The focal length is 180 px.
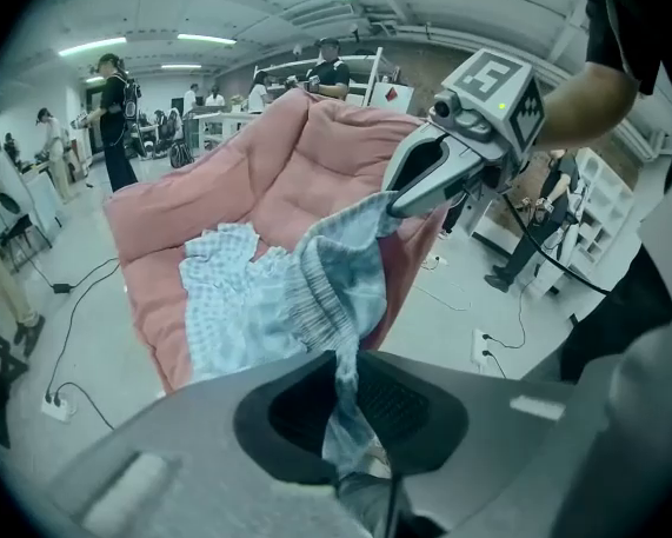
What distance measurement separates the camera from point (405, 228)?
0.236 m

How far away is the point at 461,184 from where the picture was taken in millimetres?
142

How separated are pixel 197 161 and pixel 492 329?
70.00 inches

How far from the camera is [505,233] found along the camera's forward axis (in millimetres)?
1903

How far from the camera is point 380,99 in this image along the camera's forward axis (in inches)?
65.77

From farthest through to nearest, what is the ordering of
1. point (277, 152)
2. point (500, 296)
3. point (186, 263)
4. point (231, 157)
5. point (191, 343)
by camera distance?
1. point (500, 296)
2. point (277, 152)
3. point (231, 157)
4. point (186, 263)
5. point (191, 343)

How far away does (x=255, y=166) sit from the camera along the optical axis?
1.565ft

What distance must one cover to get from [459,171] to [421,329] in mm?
981

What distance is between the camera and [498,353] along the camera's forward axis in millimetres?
827

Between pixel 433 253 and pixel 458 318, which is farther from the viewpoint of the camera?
pixel 433 253

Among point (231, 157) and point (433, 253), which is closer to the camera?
point (231, 157)

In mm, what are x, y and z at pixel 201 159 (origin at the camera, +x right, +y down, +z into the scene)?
(-384, -306, 388)

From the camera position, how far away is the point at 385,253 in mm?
233

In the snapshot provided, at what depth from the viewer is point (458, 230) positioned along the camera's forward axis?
2.230 meters

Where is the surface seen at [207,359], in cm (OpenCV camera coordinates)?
(-21.0, 14.9, 24.0)

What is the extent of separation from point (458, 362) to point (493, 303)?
81.4 cm

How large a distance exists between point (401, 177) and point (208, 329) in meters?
0.394

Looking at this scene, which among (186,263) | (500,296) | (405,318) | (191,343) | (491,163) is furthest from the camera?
(500,296)

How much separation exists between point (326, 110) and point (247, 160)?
0.288 metres

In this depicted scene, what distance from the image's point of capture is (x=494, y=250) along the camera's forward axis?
6.787 ft

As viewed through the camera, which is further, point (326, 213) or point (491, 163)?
point (326, 213)

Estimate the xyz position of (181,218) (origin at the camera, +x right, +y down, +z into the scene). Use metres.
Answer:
(-0.386, -0.123, 0.357)

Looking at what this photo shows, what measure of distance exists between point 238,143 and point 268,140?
0.094m
